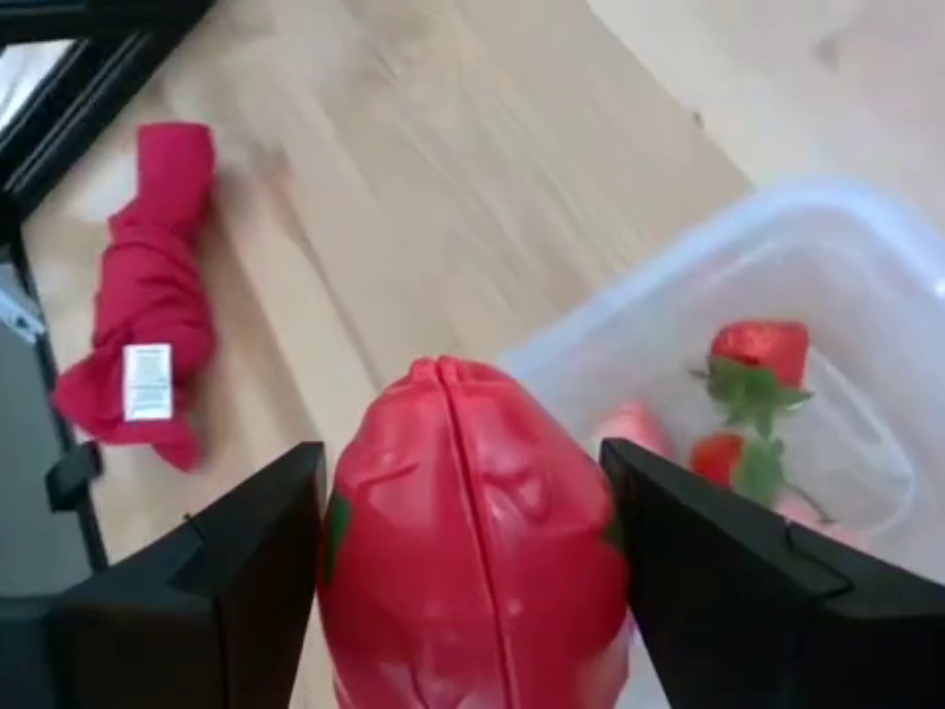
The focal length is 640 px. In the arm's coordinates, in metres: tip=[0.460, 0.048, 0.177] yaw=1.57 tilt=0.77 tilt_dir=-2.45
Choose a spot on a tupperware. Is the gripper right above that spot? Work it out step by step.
Tupperware: pixel (871, 278)
Spot straight below the gripper: (461, 465)
Offset right in the image ≈ 0.072 m
Offset up in the image ≈ 0.054 m
Image right, in the arm's axes = (cos(yaw), sin(yaw)) = (cos(1.57), sin(1.57)) = (0.001, 1.000)
Image up, in the arm's axes = (-sin(yaw), cos(yaw)) = (-1.000, 0.001)
Move = offset right × image right + offset up × image up = 0.072 × (0.001, 1.000) + 0.054 × (-1.000, 0.001) = (-0.054, 0.072) m
New position = tip + move = (0.460, 0.048) + (-0.054, 0.072) = (0.406, 0.120) m
Length of the move = √((-0.054)² + 0.072²) = 0.090 m
Lined up (within 0.02 m)? 0.090 ≥ 0.02, so no
